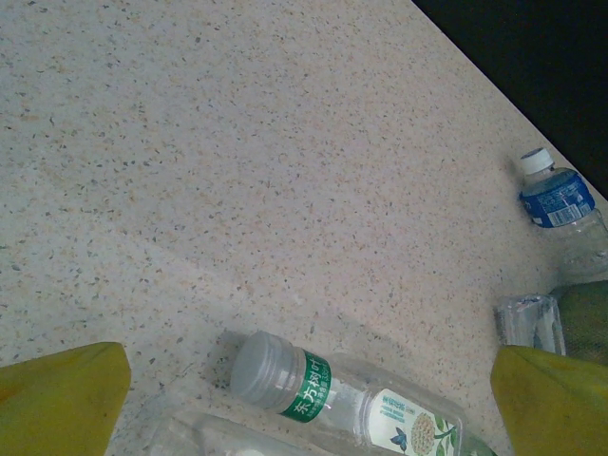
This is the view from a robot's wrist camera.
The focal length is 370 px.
The actual distance between the spot at (525,28) and the spot at (361,235) is close to 340 mm.
The distance from the camera to the spot at (532,258) exceeds that to the spot at (82,130) by 229 mm.
Depth-wise, of the spot at (133,392) and the spot at (505,151), the nearer is the spot at (133,392).
The scene depth at the spot at (525,28) is 431 mm.
The distance between the lens and the spot at (361,235) is 319 mm.
Measured in 3D, the distance from the spot at (505,151) to the spot at (532,258) is 140 mm.
Seen from the camera, the spot at (309,428) lies at a depth of 217 mm.
The straight-line distance between the spot at (133,392) and the spot at (82,130) is 157 mm.
